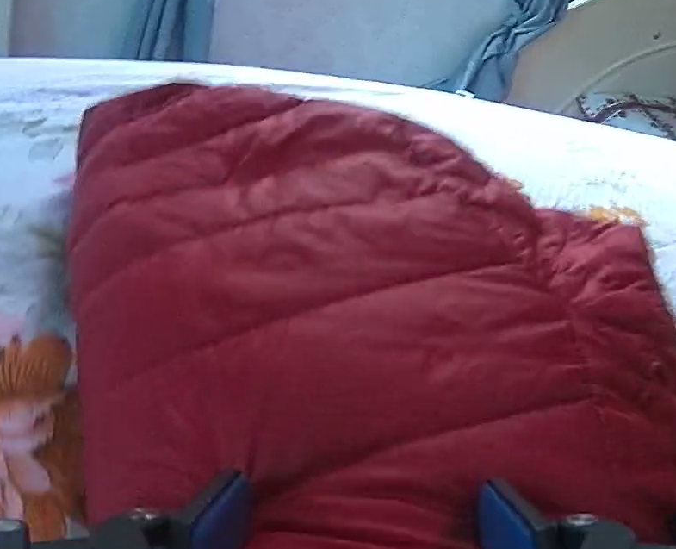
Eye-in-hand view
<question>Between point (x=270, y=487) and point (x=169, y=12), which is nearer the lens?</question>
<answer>Point (x=270, y=487).</answer>
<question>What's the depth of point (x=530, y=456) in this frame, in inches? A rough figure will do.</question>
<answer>6 inches.</answer>
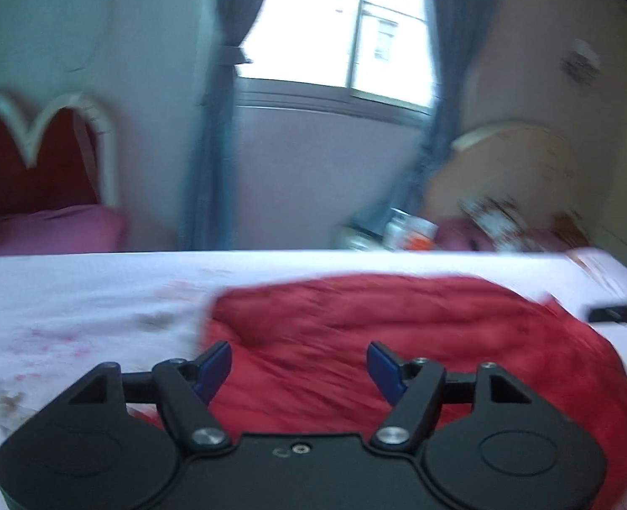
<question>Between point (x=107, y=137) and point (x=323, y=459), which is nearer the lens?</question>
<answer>Point (x=323, y=459).</answer>
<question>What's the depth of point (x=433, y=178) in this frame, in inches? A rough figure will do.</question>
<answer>50 inches.</answer>
